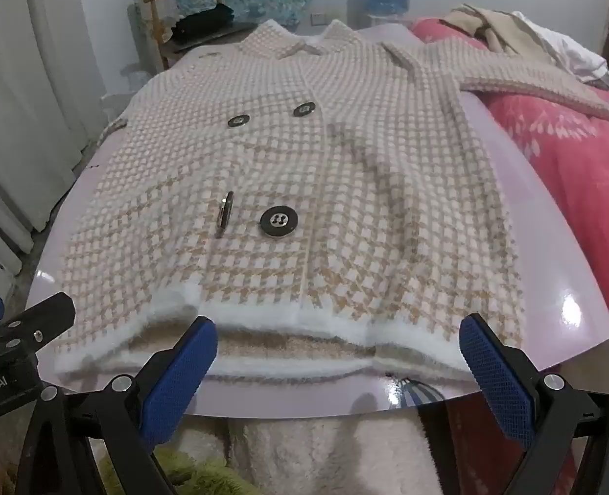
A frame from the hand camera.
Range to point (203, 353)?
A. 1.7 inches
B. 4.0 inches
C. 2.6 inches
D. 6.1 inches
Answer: B.
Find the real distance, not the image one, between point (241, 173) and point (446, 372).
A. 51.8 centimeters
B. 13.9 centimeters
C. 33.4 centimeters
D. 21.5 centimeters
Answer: D.
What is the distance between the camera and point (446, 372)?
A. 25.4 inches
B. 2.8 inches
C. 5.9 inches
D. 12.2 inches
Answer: C.
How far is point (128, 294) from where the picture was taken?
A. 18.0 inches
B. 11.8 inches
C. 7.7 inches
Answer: C.
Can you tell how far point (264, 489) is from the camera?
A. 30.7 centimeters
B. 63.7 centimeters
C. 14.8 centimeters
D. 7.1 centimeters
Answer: C.
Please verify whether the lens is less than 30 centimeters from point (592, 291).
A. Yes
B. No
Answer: A.
